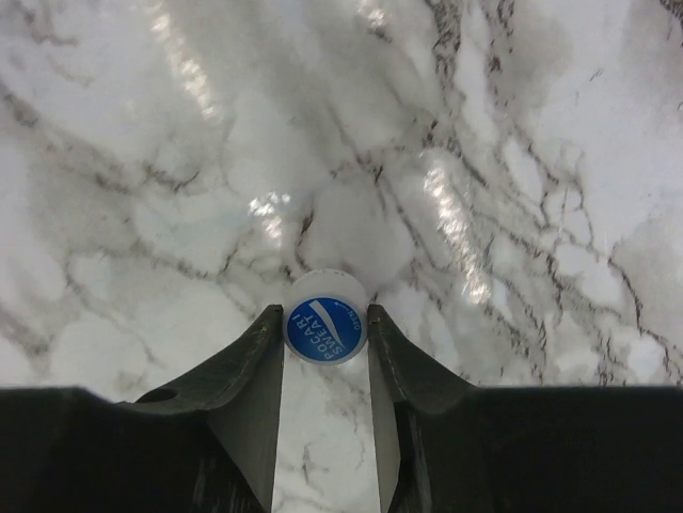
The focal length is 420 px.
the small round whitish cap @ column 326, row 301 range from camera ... 13 centimeters
